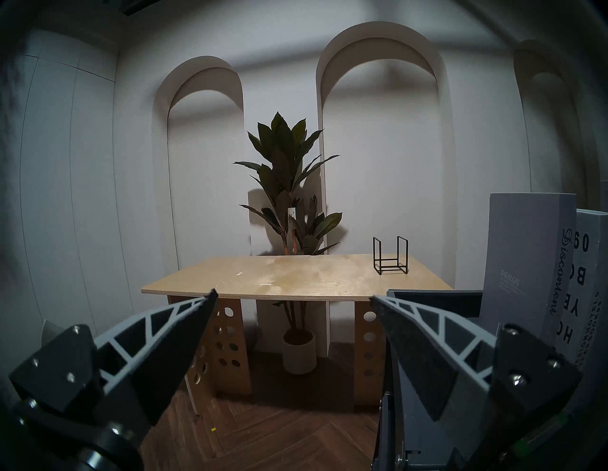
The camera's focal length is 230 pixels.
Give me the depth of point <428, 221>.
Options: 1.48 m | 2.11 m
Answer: 1.48 m
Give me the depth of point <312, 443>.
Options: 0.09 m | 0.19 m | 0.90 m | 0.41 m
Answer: 0.90 m
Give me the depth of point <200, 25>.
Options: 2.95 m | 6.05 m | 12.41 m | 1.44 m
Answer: 1.44 m
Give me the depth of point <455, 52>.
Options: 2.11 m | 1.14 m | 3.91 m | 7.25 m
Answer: 1.14 m
